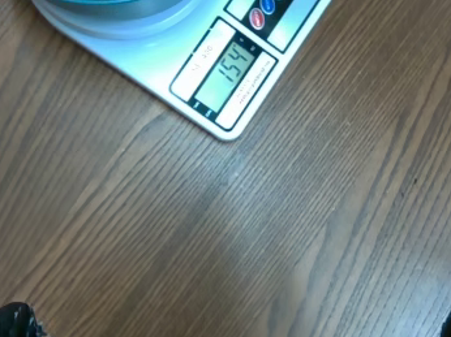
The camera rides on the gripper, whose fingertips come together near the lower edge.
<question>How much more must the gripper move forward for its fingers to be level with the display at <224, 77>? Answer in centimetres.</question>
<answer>24.2 centimetres</answer>
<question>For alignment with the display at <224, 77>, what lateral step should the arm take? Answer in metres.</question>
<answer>0.015 metres to the left</answer>
